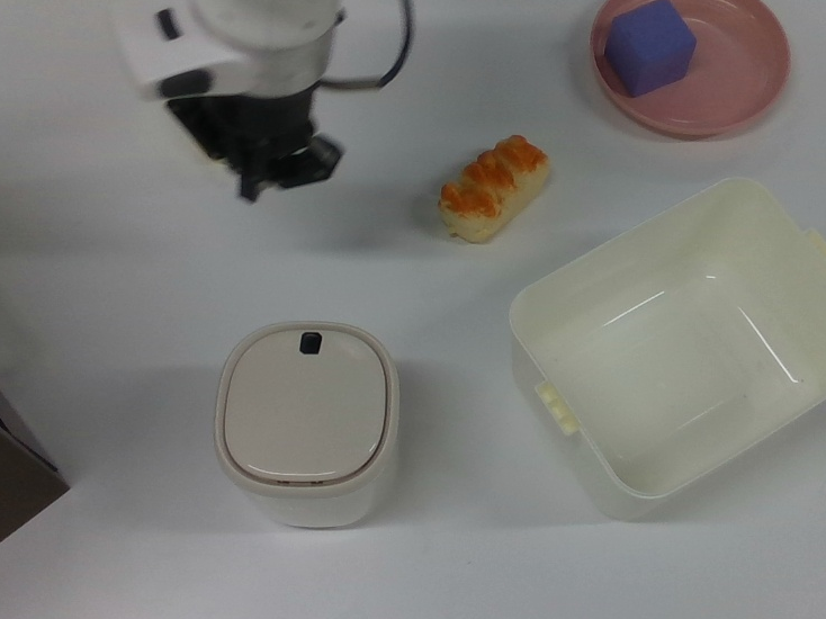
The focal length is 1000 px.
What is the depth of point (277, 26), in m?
0.561
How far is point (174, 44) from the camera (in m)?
0.578
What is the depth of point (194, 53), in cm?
57.6
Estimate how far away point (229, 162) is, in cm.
74.4
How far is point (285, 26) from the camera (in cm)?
56.2
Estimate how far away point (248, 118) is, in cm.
64.3
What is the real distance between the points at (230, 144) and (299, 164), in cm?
5.2
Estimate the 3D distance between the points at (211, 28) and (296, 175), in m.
0.168
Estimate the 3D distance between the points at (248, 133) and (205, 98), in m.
0.035
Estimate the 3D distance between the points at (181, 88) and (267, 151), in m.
0.117
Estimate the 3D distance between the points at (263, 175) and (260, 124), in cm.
9.7
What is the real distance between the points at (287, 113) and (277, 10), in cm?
10.6
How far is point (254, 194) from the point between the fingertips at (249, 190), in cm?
1.5
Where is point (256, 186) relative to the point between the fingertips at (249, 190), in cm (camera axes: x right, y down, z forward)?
1.0, -0.1, -2.4
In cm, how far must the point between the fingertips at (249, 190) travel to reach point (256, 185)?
2.6
